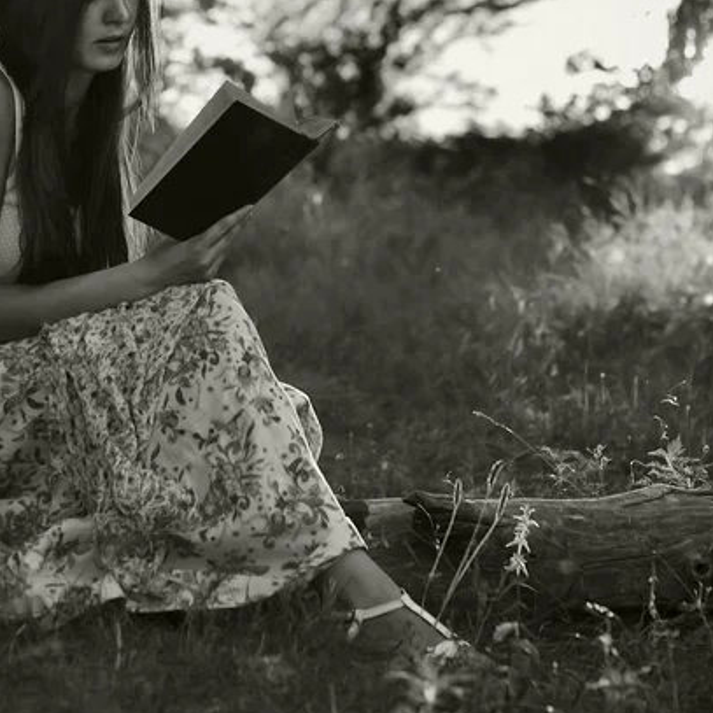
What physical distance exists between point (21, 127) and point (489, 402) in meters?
2.24

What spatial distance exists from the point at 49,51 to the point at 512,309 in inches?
124

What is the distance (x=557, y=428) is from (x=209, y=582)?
6.57 ft

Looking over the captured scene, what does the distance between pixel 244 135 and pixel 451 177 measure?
834cm

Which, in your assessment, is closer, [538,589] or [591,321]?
[538,589]

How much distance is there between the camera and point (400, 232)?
693cm

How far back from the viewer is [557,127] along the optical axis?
1049 centimetres

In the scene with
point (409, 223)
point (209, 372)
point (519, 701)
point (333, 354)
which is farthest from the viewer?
point (409, 223)

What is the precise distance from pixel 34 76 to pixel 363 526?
1102 mm

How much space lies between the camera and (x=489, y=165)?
35.1 feet

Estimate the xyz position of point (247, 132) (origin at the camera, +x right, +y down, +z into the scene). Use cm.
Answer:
(-19, -39, 236)

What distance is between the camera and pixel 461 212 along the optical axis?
25.9 feet

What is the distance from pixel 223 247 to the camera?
8.28ft

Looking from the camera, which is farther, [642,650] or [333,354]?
[333,354]

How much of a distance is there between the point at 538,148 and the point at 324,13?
2.27 m

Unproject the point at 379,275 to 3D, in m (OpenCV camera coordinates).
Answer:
(0.11, -0.37, 6.37)

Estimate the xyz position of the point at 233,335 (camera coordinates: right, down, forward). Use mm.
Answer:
(-217, -37, 2433)

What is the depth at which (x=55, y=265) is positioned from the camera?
2.68 metres

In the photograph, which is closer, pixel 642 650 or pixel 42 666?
pixel 42 666

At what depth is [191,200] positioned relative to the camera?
96.4 inches

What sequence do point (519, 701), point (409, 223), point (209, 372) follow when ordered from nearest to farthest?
point (519, 701) < point (209, 372) < point (409, 223)

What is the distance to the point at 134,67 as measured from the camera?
2970 mm

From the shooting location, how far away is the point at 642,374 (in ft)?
15.6
